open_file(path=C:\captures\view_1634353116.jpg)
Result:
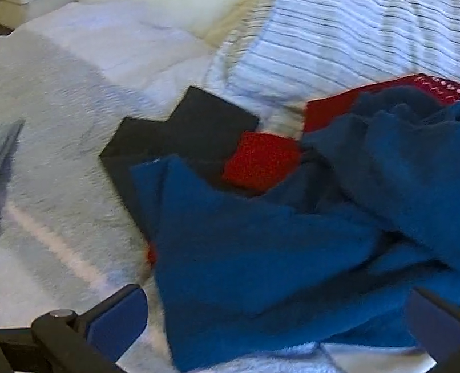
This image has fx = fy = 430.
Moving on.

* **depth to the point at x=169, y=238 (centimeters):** 51.9
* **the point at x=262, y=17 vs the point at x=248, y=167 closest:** point at x=248, y=167
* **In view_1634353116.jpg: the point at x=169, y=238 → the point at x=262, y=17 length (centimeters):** 42.1
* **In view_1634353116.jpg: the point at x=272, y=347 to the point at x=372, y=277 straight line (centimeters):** 12.9
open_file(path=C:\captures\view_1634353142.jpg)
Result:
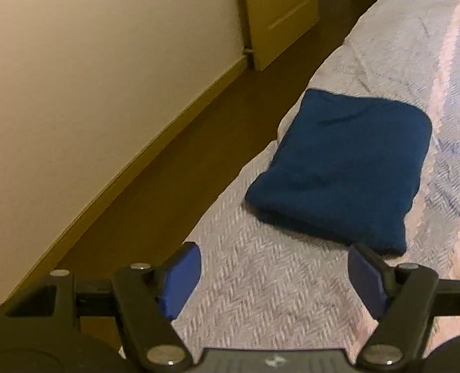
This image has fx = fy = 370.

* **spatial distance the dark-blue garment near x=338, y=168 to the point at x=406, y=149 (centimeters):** 11.8
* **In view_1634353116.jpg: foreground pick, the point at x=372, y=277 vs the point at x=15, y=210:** point at x=372, y=277
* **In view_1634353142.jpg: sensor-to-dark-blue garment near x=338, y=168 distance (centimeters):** 53.9
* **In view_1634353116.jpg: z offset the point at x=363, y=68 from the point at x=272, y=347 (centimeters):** 19.9
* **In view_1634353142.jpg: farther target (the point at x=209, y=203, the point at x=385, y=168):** point at x=209, y=203
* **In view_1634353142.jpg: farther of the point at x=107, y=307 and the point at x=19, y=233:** point at x=19, y=233
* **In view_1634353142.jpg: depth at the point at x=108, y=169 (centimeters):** 144.6
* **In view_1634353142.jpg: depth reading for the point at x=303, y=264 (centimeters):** 48.6
